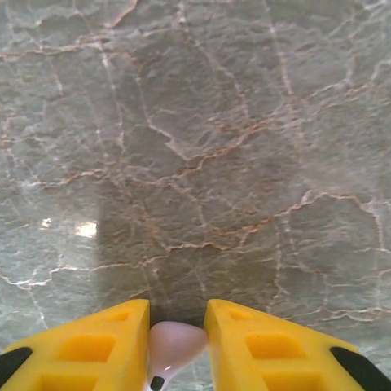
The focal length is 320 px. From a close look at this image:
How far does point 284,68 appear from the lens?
0.069 meters

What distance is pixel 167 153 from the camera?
0.249 ft

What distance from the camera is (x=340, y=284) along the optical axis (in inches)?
3.44

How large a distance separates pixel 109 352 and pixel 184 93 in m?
0.059

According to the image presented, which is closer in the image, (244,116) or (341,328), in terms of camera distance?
(244,116)

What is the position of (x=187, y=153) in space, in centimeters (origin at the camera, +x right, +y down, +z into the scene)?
(-0.2, -1.0, 7.6)

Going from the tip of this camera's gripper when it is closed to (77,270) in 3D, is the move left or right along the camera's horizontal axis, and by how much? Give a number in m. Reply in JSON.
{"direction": "left", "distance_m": 0.029}

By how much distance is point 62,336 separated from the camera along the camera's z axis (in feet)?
0.220

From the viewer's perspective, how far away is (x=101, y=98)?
0.072 m

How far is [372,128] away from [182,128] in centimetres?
4.3

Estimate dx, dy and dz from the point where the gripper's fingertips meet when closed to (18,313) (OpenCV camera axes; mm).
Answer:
(-50, 2, 1)

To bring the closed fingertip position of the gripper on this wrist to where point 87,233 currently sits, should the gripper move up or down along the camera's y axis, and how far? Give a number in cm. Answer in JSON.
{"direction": "up", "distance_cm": 2.4}

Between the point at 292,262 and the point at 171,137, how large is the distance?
0.149ft

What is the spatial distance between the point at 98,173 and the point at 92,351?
0.041m

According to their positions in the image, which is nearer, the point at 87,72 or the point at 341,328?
the point at 87,72

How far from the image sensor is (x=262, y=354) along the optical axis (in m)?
0.072

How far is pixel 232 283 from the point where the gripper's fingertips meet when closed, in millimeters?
18

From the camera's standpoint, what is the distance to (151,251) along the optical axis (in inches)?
3.37

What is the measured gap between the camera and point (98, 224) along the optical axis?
0.083m

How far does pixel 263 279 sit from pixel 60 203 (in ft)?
0.190

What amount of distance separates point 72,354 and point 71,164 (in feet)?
0.143

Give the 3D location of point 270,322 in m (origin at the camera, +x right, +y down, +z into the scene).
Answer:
(0.017, 0.030, 0.075)

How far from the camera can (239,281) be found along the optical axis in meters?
0.088

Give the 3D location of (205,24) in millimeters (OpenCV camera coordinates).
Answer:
(2, -36, 66)
